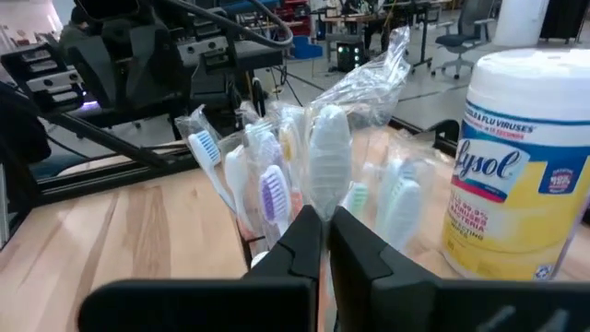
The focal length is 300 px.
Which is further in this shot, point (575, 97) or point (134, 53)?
point (134, 53)

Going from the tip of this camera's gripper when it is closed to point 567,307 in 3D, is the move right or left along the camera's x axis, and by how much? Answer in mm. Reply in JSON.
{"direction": "right", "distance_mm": 22}

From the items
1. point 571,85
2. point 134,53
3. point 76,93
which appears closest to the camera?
point 571,85

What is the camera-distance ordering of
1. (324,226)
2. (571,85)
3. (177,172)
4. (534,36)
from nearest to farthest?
(324,226) < (571,85) < (177,172) < (534,36)

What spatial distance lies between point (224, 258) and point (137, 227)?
0.167m

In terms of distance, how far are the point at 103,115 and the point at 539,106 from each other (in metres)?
0.973

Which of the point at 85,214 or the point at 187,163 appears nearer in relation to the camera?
the point at 85,214

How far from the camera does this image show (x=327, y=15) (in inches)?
200.08

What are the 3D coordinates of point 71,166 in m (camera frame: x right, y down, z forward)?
(-0.487, -0.001, 0.649)

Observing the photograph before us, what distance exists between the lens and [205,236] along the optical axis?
413mm

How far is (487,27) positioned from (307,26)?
2.855 m

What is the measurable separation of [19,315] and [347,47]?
5.247m

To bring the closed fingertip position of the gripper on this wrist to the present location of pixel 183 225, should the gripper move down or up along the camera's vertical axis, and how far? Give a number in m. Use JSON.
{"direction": "down", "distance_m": 0.067}

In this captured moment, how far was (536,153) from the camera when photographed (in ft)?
0.727

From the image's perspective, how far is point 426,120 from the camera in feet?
9.961

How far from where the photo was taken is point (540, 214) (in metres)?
0.241

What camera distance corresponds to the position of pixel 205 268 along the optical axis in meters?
0.361

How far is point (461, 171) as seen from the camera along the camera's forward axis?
0.929 ft

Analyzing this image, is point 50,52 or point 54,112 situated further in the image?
point 54,112

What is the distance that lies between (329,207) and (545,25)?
692.2 cm

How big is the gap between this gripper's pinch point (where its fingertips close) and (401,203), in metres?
0.048

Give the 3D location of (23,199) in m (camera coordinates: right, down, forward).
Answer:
(-0.463, 0.056, 0.507)

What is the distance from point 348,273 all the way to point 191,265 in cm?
34.0

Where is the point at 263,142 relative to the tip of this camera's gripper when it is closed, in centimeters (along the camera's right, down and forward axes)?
(-3.0, -3.4, 7.8)

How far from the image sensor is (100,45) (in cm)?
23.6

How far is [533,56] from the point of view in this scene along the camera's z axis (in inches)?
9.47

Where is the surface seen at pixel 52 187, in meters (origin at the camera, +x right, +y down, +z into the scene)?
(-0.461, 0.039, 0.564)
